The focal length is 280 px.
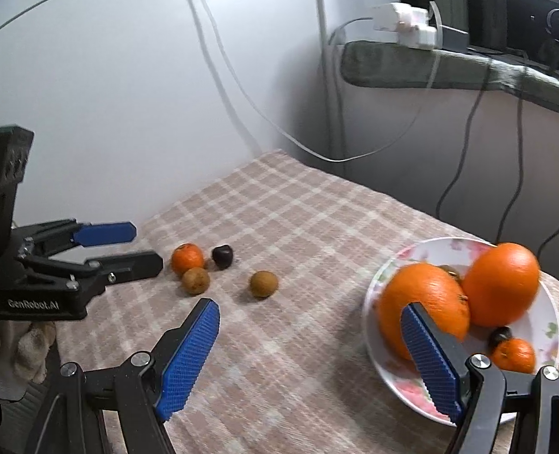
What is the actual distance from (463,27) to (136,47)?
44.32 inches

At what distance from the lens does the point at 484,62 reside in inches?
9.82

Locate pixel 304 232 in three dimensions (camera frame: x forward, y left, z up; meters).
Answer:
(0.324, -0.029, -0.006)

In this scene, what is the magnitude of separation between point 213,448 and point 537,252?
1.615ft

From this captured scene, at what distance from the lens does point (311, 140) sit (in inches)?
22.35

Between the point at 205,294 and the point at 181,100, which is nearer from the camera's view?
the point at 205,294

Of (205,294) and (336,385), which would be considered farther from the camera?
(205,294)

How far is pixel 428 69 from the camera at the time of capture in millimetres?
324

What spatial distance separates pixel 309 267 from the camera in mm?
281

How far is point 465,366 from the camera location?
0.062 m

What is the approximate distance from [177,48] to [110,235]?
28.8 centimetres

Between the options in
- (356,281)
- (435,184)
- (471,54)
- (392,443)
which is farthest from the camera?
(435,184)

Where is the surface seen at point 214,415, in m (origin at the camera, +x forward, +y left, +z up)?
(0.171, 0.054, -0.143)

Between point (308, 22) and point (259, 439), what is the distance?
61.0 centimetres

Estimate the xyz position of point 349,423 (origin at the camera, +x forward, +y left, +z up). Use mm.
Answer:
(153, -46, -139)

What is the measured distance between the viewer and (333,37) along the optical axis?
0.456m

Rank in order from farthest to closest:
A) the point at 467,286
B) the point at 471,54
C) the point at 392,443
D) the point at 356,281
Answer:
the point at 471,54 → the point at 356,281 → the point at 467,286 → the point at 392,443

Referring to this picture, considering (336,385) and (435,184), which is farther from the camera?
(435,184)

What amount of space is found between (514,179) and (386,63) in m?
0.278

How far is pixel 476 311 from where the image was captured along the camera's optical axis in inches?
6.40

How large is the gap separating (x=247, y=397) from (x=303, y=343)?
6.6 cm

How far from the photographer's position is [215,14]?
32.5 cm

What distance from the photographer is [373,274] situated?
0.258m
